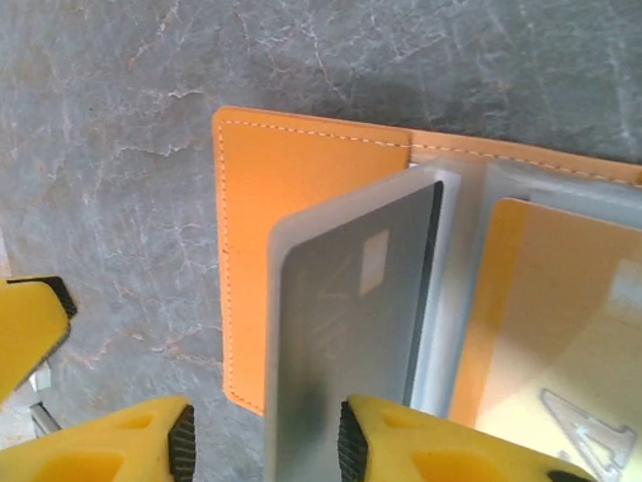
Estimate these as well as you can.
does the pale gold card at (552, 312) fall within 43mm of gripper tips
no

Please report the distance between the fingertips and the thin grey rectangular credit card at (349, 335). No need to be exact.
2cm from the fingertips.

